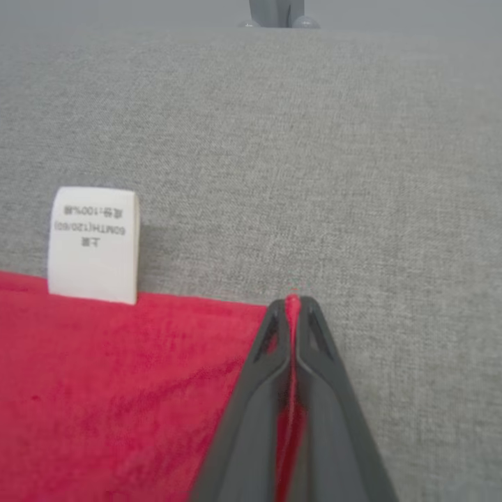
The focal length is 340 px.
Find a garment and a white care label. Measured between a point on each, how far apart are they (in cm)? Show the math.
Garment: at (28, 394), depth ≈ 8.5 cm
White care label: at (94, 220), depth ≈ 9.4 cm
Gap in the image plane ≈ 4.7 cm
Depth gap = 9.4 - 8.5 = 0.9 cm
Distance = √(gap in the image plane² + depth gap²) = √(4.7² + 0.9²) = 4.8 cm
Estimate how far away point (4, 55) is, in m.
0.206
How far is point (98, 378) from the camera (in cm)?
8.7
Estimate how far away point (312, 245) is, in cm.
10.7
